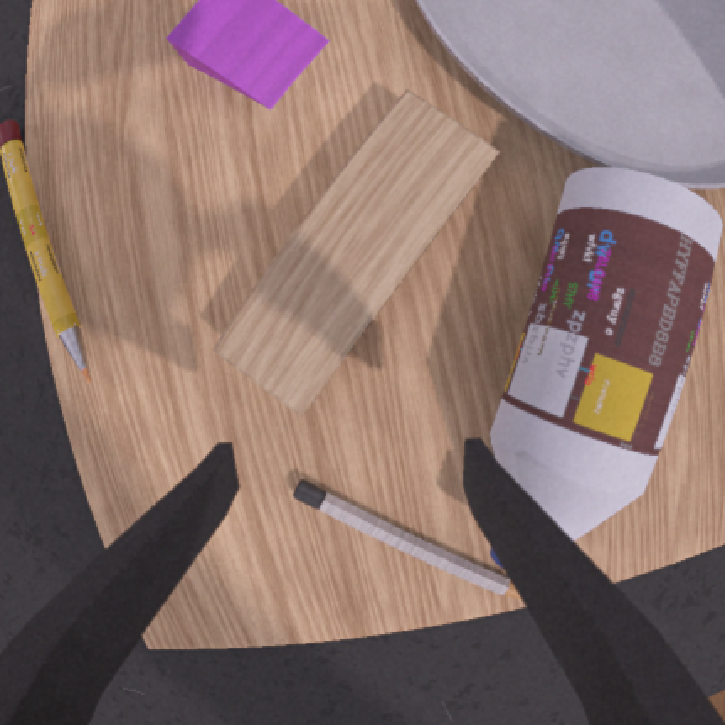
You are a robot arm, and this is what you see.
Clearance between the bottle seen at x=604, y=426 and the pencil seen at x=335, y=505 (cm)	2.2
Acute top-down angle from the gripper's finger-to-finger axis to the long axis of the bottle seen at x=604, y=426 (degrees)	72
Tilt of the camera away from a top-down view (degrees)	6
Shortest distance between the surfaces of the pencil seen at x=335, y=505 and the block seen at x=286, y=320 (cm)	3.1
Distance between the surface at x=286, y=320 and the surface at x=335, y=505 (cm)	7.9
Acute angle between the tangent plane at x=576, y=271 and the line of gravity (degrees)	33
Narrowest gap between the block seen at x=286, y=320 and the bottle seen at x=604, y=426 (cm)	2.7
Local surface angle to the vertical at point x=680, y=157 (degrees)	89
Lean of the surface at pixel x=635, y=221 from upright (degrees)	62
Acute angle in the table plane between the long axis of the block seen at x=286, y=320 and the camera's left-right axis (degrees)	54
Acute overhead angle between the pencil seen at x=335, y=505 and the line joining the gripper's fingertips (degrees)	30
